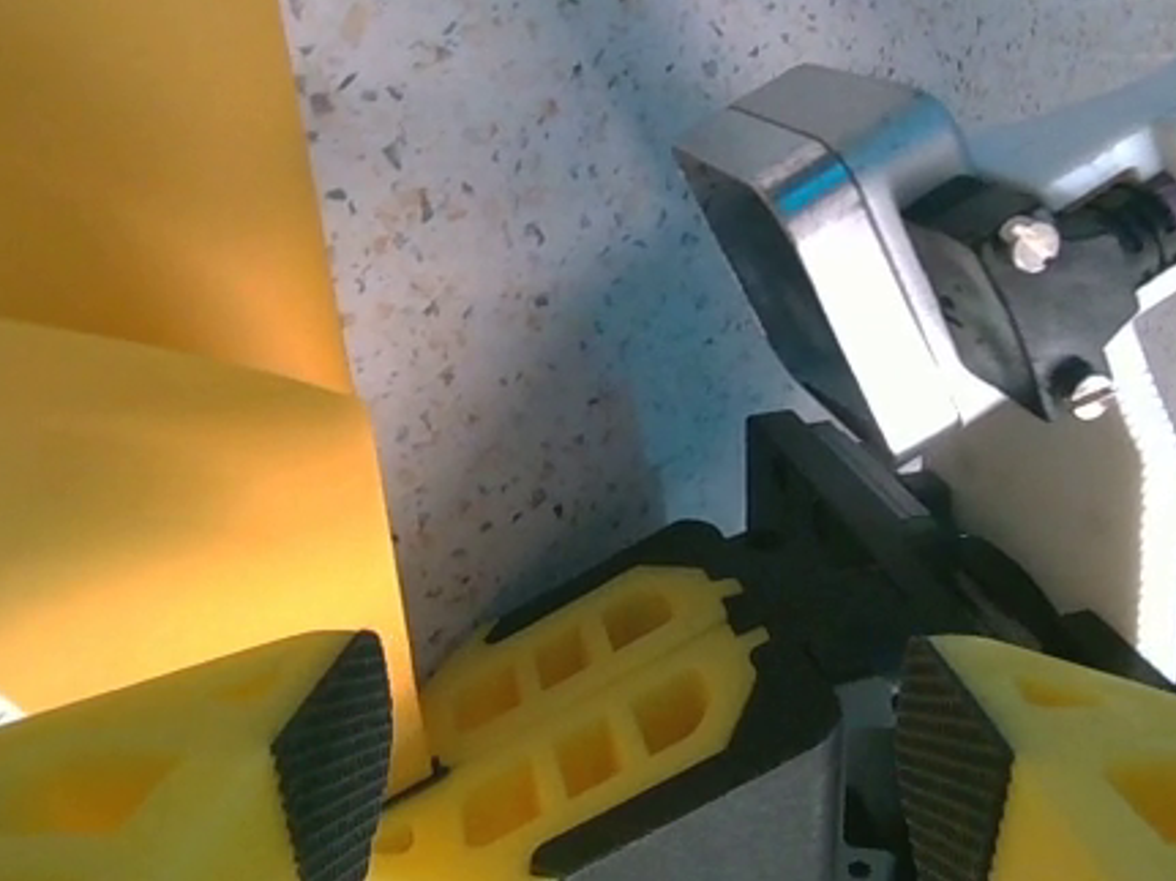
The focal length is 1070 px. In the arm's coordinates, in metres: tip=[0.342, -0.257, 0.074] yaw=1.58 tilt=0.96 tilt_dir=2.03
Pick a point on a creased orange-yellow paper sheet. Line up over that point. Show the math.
Creased orange-yellow paper sheet: pixel (31, 121)
Going straight down, the gripper lands at: (304, 556)
Error right in the image ≈ -0.026 m
Error up in the image ≈ 0.050 m
Image right, in the arm's axes = (cos(yaw), sin(yaw)) = (cos(1.58), sin(1.58)) = (-0.009, 1.000)
Image up, in the arm's axes = (-sin(yaw), cos(yaw)) = (-1.000, -0.009)
Move = error right · image right + error up · image up = -0.026 · (-0.009, 1.000) + 0.050 · (-1.000, -0.009) = (-0.050, -0.026) m
Target = tip + move = (0.342, -0.257) + (-0.050, -0.026) = (0.292, -0.283) m
Distance to move = √((-0.050)² + (-0.026)²) = 0.056 m
Already lined up (within 0.02 m)? 0.056 ≥ 0.02, so no
